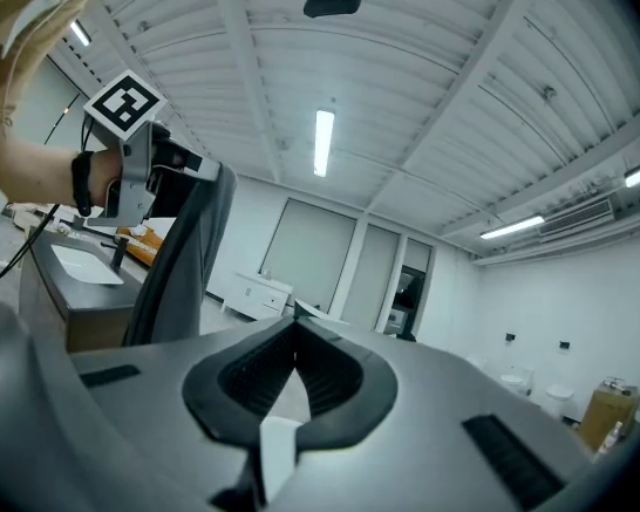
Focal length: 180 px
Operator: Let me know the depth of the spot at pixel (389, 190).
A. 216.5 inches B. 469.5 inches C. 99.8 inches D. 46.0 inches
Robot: C
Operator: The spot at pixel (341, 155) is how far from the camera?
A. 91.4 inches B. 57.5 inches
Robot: A
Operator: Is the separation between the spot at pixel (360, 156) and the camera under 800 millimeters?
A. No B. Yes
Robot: A
